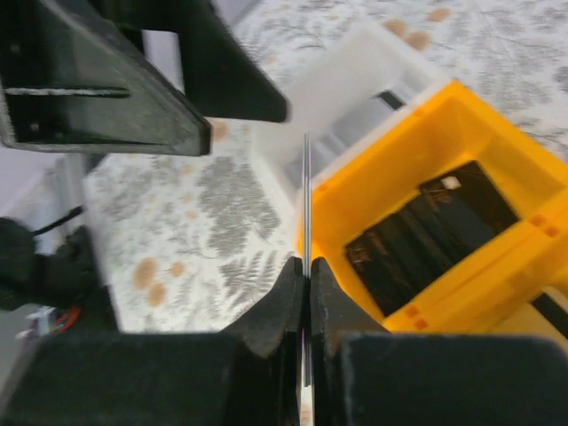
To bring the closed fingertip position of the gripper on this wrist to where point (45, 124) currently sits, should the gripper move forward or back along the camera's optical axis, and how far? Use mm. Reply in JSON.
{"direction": "forward", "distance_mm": 22}

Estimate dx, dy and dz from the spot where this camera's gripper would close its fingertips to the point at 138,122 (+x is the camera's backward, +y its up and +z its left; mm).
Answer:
(-10, 56, 68)

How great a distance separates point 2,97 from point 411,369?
184 millimetres

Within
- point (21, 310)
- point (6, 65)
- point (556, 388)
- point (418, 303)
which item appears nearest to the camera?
point (556, 388)

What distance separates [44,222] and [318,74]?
52.8cm

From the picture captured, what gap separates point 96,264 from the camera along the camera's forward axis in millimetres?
535

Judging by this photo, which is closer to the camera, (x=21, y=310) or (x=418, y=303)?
(x=418, y=303)

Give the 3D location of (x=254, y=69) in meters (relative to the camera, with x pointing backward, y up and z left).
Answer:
(-0.223, 0.083, 0.017)

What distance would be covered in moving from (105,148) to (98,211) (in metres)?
0.472

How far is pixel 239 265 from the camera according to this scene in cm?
40.7

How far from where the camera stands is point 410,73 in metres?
0.336

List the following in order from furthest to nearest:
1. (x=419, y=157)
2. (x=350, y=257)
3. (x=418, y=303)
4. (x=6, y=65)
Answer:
1. (x=350, y=257)
2. (x=419, y=157)
3. (x=418, y=303)
4. (x=6, y=65)

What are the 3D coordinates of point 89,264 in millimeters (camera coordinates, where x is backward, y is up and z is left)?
(-534, -69, 262)

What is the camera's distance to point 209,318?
1.316 feet

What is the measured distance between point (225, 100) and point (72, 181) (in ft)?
1.749

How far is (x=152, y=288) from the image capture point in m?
0.463

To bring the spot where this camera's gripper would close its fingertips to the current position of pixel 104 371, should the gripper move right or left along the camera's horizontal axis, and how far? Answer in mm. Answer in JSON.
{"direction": "left", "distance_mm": 24}

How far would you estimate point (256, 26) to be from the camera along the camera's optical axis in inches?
22.50

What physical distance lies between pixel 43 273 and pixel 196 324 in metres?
0.209

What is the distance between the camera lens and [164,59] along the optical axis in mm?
633

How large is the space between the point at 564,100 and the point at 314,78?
0.228 meters

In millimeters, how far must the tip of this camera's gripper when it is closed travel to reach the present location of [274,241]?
247

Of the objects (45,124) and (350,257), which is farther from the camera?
(350,257)

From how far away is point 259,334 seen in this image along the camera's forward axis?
0.075 metres

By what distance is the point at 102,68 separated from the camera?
0.155m

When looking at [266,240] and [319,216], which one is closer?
[319,216]

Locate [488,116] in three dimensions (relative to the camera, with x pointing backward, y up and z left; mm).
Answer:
(-243, 63, -134)
